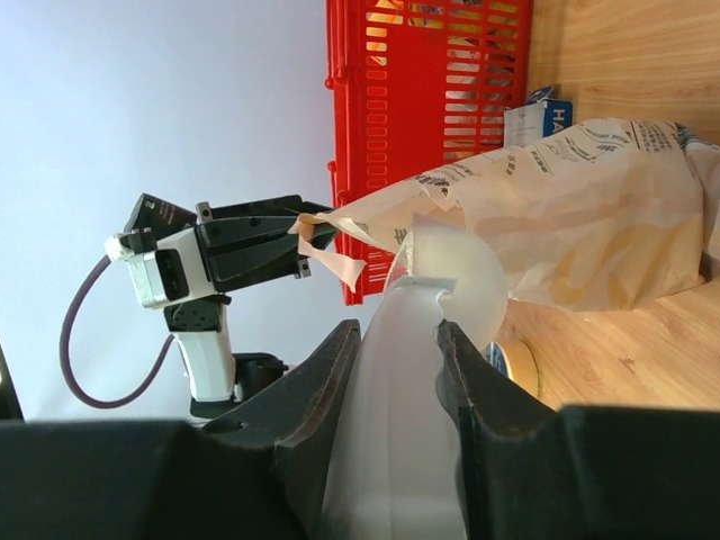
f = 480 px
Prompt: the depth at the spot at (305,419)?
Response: I'd estimate 3.0 in.

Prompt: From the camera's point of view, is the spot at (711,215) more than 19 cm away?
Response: Yep

